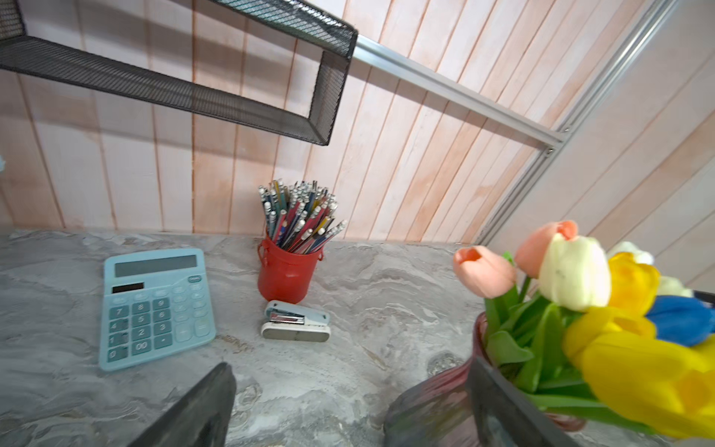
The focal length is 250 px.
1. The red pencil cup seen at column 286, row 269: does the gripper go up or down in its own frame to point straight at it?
down
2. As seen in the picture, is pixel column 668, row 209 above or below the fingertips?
above
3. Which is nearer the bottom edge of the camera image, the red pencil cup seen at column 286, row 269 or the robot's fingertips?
the robot's fingertips
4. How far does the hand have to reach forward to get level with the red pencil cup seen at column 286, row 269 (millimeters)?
252
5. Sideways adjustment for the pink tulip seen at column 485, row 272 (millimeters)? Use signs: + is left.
-95
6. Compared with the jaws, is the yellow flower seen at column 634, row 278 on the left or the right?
right
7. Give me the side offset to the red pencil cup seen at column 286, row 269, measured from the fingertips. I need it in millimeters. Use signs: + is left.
+98
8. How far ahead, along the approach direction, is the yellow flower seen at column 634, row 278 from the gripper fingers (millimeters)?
51
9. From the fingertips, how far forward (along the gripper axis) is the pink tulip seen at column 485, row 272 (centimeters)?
8.2
